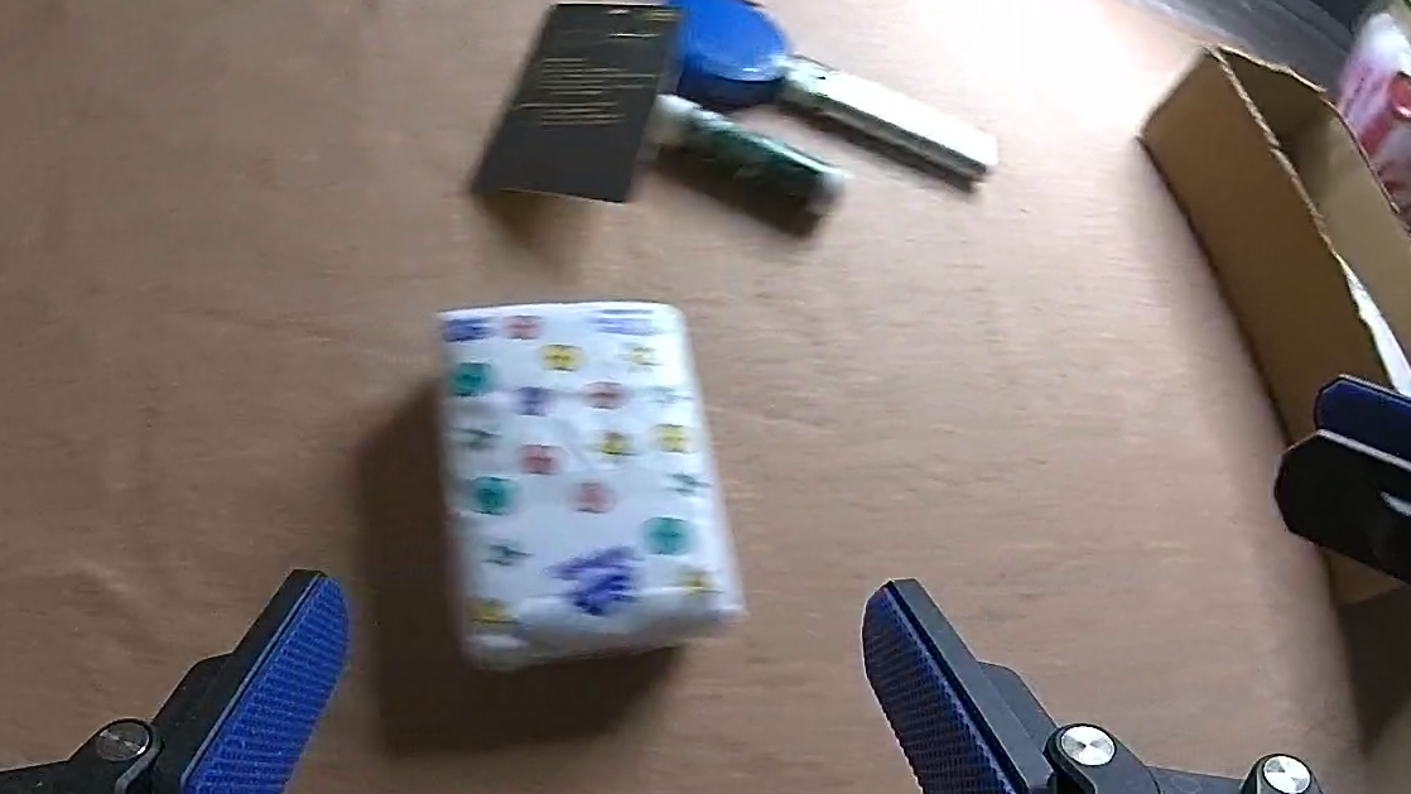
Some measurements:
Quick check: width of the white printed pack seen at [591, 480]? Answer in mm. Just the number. 56
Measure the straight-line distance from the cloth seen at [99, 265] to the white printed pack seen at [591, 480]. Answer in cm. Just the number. 15.1
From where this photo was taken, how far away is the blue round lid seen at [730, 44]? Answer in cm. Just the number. 24.9
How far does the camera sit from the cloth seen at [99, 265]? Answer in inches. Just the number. 7.2
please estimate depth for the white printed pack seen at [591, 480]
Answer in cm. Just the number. 15.3
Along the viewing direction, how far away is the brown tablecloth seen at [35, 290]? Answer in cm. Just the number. 17.5
